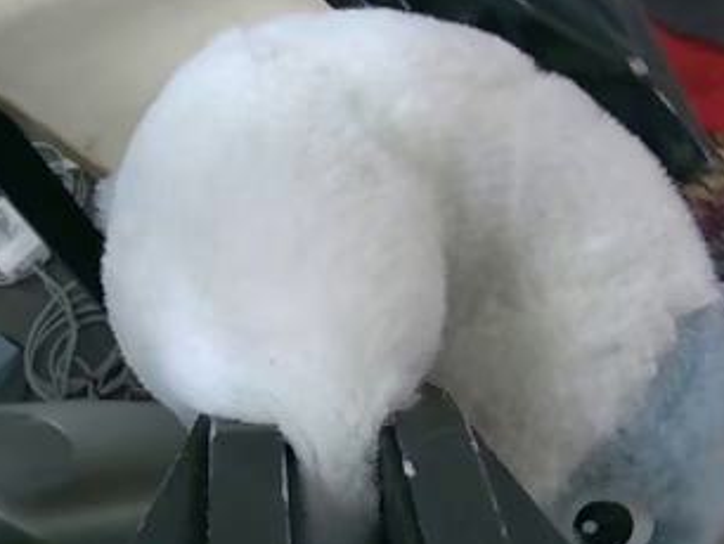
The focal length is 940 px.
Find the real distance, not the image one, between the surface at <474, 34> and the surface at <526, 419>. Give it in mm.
Roughly 40 millimeters

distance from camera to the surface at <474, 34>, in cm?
Roughly 10.0 centimeters

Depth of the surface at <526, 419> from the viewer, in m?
Roughly 0.098 meters

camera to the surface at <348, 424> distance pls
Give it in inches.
Roughly 3.1 inches

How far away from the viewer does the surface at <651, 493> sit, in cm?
Roughly 10.1 centimeters

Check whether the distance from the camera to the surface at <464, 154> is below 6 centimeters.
No

